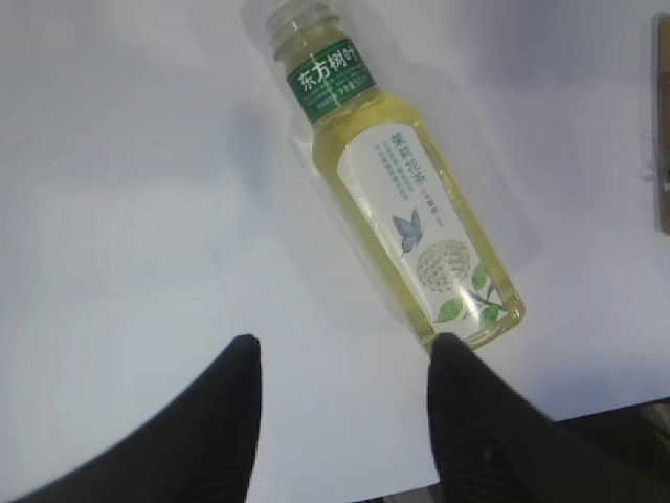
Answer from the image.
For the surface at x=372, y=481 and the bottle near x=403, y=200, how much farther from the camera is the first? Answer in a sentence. Along the depth axis, the surface at x=372, y=481 lies beyond the bottle near x=403, y=200 by 8.4 cm.
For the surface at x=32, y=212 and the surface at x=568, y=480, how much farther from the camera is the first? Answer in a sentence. Along the depth axis, the surface at x=32, y=212 lies beyond the surface at x=568, y=480 by 24.4 cm.
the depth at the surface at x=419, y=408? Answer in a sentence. Along the camera's viewing axis, the surface at x=419, y=408 is 33.5 cm out.
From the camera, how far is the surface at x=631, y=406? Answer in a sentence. From the viewpoint of this photo, the surface at x=631, y=406 is 34.4 cm away.
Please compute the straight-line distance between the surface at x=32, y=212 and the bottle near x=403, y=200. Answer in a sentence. A straight line from the surface at x=32, y=212 to the bottle near x=403, y=200 would be 22.1 cm long.
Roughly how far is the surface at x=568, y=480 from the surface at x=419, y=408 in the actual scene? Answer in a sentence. distance from the surface at x=568, y=480 to the surface at x=419, y=408 is roughly 28.2 cm
